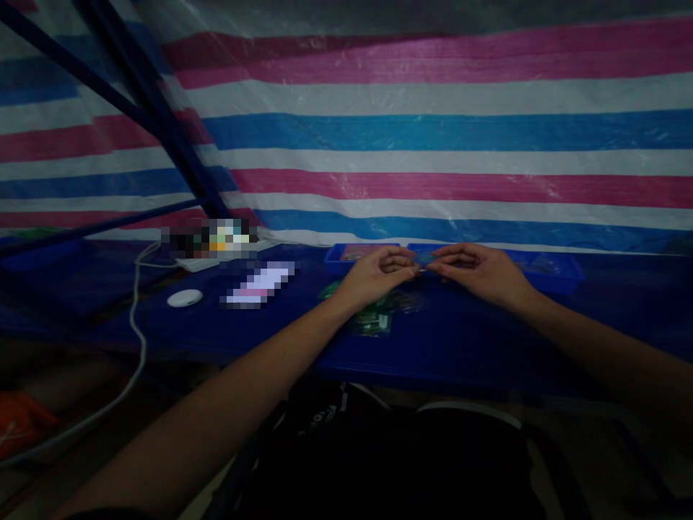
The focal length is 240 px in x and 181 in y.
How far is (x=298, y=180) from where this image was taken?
0.565 m

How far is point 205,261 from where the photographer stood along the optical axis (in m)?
0.603

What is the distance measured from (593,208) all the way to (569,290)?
30.4 centimetres

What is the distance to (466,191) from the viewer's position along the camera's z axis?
1.612 ft

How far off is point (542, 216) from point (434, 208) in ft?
0.800

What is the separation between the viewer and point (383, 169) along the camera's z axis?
50.1 centimetres

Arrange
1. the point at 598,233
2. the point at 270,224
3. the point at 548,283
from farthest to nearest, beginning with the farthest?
the point at 270,224 > the point at 598,233 > the point at 548,283

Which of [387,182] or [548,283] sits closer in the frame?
[548,283]

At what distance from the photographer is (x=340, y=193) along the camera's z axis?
544 millimetres

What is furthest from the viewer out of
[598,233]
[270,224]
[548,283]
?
[270,224]

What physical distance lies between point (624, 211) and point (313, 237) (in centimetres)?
74.2

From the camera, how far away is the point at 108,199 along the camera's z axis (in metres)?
0.807

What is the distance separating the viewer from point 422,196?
1.696 ft

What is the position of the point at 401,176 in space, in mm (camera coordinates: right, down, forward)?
(121, -240, 501)

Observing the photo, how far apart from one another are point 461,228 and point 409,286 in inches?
10.35

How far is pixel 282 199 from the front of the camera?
2.133 feet

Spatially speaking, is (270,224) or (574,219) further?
(270,224)

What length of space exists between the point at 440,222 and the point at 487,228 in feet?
0.384

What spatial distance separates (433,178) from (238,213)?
50.0 centimetres

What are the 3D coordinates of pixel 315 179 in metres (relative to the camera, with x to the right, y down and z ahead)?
(-0.063, -0.234, 0.534)

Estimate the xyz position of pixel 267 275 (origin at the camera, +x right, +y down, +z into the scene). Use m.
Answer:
(-0.149, 0.041, 0.487)

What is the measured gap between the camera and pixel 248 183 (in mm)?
647

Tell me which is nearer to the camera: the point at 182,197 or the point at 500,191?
the point at 500,191
